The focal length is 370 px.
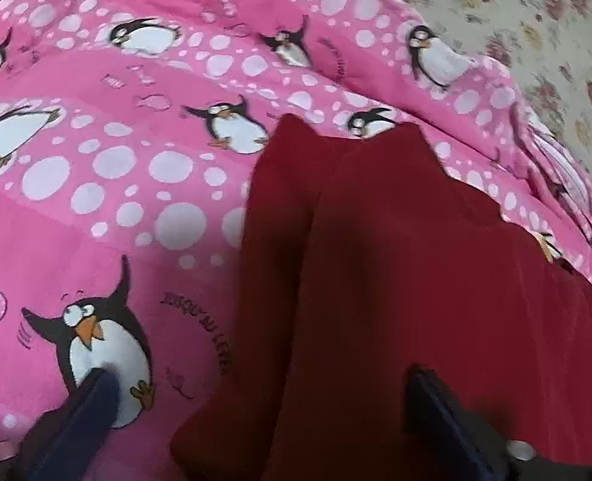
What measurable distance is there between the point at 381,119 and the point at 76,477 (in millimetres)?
277

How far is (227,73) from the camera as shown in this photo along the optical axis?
23.9 centimetres

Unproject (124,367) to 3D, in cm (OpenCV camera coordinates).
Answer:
(-5.4, 4.0, 10.3)

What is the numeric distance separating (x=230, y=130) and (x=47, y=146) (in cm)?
9.6

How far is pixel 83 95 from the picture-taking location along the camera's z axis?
16.6 cm

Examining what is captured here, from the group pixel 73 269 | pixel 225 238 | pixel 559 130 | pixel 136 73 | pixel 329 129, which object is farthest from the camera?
pixel 559 130

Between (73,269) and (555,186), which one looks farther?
(555,186)

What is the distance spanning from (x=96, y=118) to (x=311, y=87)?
0.153m

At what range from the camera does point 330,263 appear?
0.125m

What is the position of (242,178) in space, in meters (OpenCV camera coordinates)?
(-0.025, -0.030, 0.173)

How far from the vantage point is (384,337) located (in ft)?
0.377

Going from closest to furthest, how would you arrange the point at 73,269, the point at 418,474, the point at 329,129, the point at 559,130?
the point at 418,474
the point at 73,269
the point at 329,129
the point at 559,130

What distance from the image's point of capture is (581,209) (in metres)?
0.294

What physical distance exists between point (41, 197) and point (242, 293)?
91 millimetres

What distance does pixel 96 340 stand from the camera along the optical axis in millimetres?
104

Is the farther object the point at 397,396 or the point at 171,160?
the point at 171,160

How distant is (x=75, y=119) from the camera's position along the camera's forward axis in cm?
15.2

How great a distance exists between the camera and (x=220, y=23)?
0.259 meters

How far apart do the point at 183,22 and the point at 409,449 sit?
12.07 inches

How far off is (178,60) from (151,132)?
0.323 ft

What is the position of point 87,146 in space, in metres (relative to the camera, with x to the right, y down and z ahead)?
(-0.093, -0.045, 0.146)

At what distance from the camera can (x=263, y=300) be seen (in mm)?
130

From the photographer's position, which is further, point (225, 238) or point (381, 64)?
point (381, 64)
